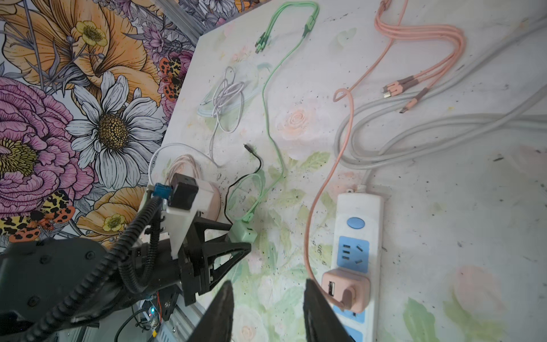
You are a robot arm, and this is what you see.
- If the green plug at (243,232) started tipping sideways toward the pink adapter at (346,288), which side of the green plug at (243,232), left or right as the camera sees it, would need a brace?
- right
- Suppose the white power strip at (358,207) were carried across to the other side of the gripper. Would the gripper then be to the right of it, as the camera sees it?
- yes
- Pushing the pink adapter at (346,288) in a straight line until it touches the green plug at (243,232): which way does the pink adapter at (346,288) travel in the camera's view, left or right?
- left
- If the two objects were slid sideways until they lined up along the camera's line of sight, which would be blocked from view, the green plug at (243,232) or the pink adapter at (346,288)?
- the green plug
